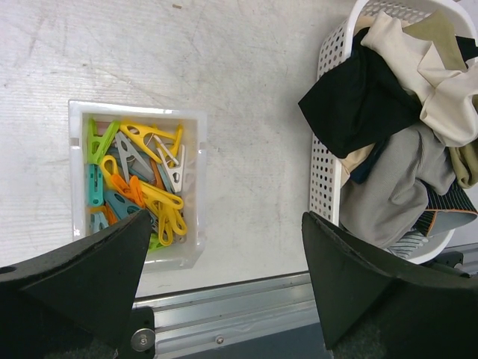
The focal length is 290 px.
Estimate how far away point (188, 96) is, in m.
0.351
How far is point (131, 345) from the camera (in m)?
0.358
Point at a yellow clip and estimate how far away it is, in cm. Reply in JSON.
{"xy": [108, 158], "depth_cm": 29.3}
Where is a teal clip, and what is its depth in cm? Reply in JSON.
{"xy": [95, 176], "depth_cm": 29.3}
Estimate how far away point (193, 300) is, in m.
0.387
